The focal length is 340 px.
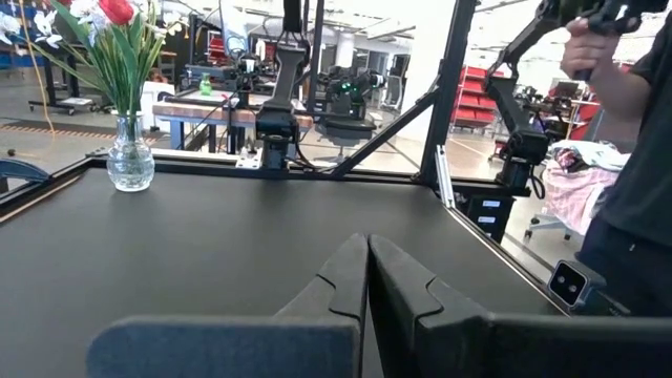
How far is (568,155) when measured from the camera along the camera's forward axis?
99.78 inches

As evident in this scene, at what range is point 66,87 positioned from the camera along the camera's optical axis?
15.605ft

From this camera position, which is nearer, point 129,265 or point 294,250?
point 129,265

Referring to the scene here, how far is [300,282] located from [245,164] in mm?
421

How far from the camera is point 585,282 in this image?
0.39 m

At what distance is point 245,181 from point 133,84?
0.26 metres

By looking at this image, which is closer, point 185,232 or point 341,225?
point 185,232

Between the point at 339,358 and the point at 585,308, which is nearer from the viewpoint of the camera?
the point at 339,358

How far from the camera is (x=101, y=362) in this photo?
1.37 inches

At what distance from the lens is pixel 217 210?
556mm

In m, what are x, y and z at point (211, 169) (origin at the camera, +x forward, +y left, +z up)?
(0.715, 0.267, 0.047)

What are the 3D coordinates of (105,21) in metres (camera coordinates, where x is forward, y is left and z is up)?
(0.462, 0.320, 0.234)

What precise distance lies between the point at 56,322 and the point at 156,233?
6.90 inches

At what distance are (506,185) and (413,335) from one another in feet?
2.89

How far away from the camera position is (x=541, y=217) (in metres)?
3.00

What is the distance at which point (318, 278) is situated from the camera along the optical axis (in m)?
0.07

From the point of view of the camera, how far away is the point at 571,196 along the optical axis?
247.8 cm

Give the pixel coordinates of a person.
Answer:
(646,181)
